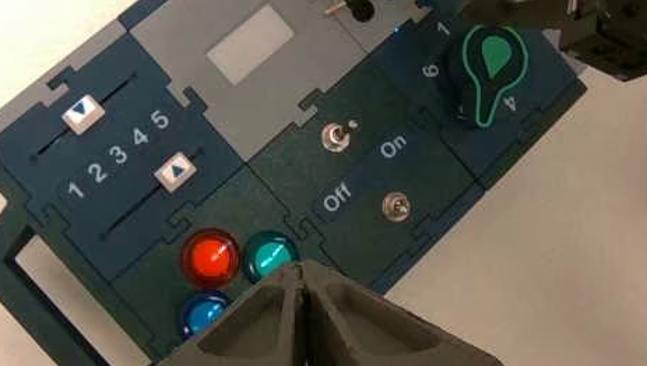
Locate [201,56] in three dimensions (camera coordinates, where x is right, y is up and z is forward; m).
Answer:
(-0.070, 0.072, 0.341)

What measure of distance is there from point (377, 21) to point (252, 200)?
13.4cm

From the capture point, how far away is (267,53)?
35.2cm

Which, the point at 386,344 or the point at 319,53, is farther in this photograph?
the point at 319,53

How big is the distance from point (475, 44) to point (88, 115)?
0.737 ft

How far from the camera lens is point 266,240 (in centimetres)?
33.4

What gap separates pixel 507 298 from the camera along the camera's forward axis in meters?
0.474

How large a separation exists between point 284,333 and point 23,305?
0.257 meters

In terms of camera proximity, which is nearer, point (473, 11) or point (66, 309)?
point (473, 11)

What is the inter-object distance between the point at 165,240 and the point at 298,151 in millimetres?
91

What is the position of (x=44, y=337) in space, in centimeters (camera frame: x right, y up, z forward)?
(-14.7, -8.2, 30.5)

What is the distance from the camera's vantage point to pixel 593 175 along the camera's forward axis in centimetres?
50.3

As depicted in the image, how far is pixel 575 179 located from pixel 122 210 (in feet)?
1.162

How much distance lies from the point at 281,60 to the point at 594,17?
0.179 meters

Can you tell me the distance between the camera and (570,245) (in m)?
0.492

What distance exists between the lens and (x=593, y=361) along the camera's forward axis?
0.489 metres

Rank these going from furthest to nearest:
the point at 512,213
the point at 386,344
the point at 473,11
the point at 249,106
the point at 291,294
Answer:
1. the point at 512,213
2. the point at 249,106
3. the point at 473,11
4. the point at 291,294
5. the point at 386,344

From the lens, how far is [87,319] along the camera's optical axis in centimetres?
39.0

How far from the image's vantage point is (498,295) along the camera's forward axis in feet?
1.549

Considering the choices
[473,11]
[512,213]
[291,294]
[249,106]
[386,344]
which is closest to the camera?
[386,344]

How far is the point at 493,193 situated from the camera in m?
0.479

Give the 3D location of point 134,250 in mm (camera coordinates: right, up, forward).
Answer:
(-102, -37, 320)

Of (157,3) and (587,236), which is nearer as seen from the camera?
(157,3)
